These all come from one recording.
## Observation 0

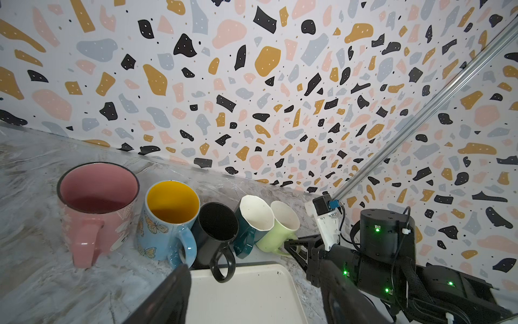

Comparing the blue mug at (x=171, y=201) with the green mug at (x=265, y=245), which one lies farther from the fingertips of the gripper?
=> green mug
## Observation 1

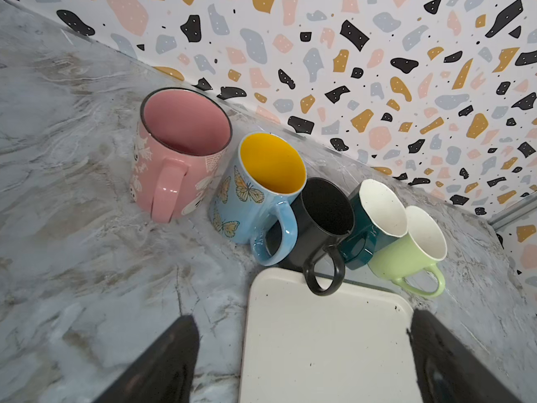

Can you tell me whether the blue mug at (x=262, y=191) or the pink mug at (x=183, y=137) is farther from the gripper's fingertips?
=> pink mug
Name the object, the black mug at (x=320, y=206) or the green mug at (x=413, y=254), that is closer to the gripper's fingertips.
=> black mug
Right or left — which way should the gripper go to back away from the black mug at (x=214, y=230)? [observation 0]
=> right
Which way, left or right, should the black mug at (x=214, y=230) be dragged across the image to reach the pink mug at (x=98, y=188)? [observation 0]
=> left
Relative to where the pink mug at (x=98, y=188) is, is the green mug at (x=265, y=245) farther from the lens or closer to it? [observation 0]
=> farther
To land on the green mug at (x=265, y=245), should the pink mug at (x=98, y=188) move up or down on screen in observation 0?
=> down
